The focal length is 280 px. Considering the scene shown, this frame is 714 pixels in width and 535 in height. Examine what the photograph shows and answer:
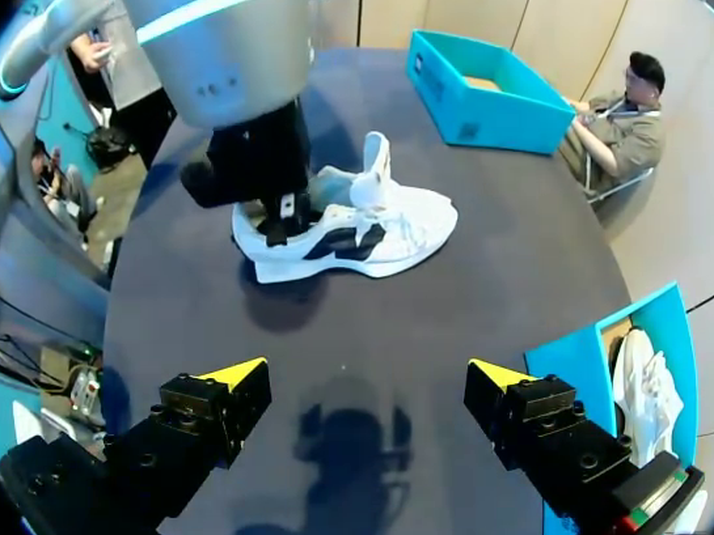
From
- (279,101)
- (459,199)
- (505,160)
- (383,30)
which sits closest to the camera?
(279,101)

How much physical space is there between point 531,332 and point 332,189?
1.104 feet

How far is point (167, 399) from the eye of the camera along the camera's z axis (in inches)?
2.59

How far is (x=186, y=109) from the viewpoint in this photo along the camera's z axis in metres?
0.114

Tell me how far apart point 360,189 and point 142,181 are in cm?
199.7

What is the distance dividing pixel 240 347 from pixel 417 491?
28.4cm

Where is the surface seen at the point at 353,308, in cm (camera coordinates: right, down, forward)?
(-0.5, 5.1, 34.6)

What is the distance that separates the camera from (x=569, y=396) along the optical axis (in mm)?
63

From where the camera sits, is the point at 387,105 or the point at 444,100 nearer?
the point at 444,100

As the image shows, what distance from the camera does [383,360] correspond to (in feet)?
1.042

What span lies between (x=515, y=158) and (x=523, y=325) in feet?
1.210

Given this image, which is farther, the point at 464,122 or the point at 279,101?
the point at 464,122

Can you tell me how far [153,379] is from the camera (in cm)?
28.6

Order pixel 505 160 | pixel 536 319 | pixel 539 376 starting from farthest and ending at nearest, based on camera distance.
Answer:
1. pixel 505 160
2. pixel 536 319
3. pixel 539 376

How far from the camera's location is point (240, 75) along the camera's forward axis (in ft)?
0.329

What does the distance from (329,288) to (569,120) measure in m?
0.613

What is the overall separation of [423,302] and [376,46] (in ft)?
6.619

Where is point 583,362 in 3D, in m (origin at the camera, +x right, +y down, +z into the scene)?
(0.237, 0.103, 0.205)

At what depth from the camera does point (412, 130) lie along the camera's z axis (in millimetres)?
506

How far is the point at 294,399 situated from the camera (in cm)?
29.4

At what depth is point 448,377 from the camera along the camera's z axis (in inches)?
12.14

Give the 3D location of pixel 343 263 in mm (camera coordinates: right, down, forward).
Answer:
(-17, -5, 350)

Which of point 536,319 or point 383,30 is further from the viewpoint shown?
point 383,30
